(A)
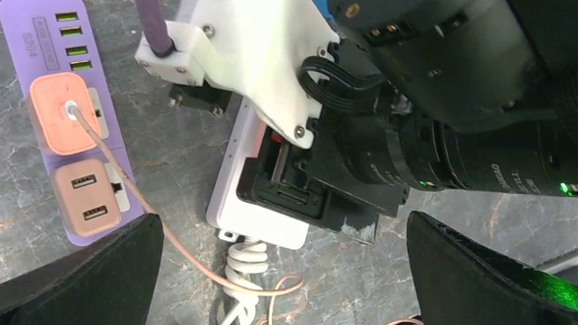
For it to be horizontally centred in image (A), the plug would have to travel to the right.
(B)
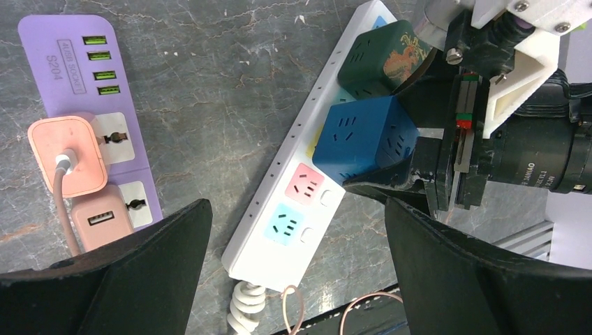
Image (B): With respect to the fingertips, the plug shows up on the left side of the frame.
